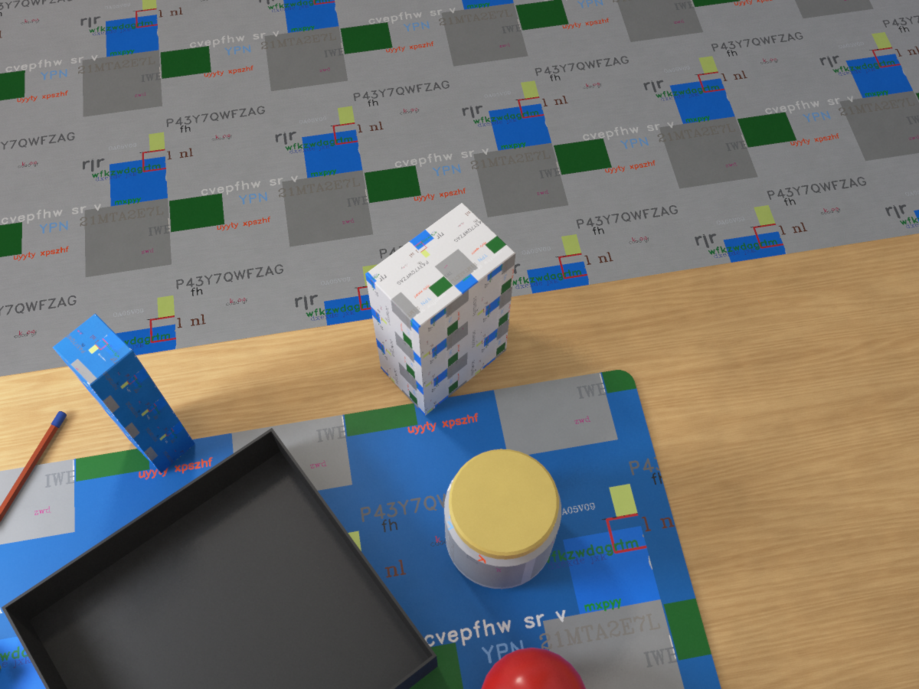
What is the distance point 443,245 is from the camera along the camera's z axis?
2.465 ft

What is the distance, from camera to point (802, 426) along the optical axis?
87.0cm

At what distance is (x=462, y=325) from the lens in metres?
0.780

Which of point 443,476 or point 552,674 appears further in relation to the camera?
point 443,476

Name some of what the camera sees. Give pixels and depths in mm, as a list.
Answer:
- jar [502,518]: 729 mm
- box [442,307]: 728 mm

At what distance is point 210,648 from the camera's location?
78.1cm

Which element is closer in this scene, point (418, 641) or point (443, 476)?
point (418, 641)

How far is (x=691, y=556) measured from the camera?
0.819m

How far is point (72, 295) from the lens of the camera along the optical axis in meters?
1.827

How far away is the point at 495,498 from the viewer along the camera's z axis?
73.5 centimetres

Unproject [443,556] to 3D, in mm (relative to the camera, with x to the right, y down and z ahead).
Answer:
(-13, 174, 816)

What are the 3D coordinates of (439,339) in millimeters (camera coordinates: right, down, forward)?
(-16, -4, 765)

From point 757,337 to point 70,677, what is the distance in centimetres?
64.3

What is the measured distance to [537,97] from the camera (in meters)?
2.032

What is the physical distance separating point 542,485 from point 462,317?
14.1cm

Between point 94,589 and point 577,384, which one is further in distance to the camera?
point 577,384

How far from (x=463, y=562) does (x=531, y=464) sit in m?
0.095

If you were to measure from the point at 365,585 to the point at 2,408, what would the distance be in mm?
361
